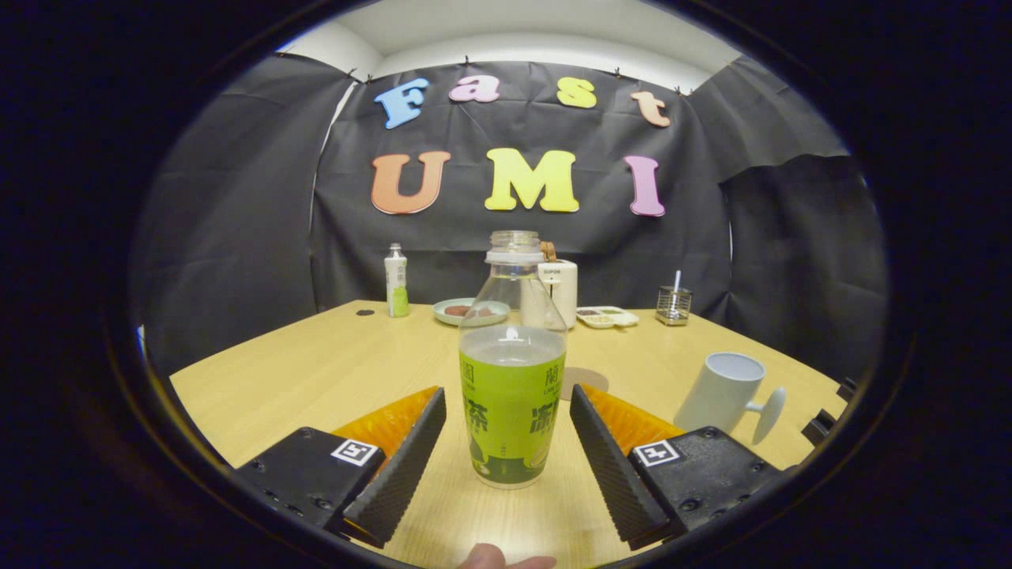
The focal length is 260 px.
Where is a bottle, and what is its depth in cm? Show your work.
Pixel: (515, 329)
Edges: (460, 359), (564, 359)
Span in the image = 564 - 460 = 104 px
Real span ≈ 4.7 cm
Distance = focal length * real span / span in the image = 260 * 4.7 / 104 = 11.8 cm
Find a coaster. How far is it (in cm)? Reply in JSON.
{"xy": [574, 374], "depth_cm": 33.8}
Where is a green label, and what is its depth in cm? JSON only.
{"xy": [511, 392], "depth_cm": 10.3}
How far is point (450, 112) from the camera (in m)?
0.77
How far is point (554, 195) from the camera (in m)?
0.82
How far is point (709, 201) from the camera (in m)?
0.79
